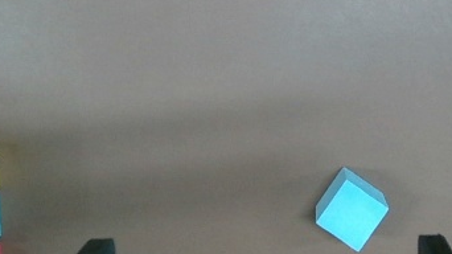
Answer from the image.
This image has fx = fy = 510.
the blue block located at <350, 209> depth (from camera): 0.57 metres.
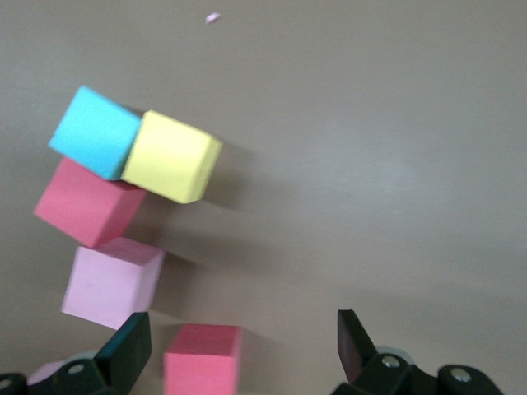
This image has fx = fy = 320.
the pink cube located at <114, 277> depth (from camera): 0.28 metres.
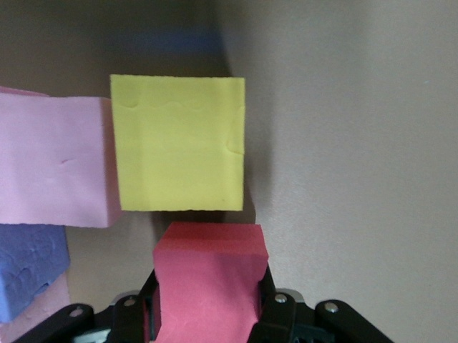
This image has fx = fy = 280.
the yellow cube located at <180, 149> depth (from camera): 0.13 metres.
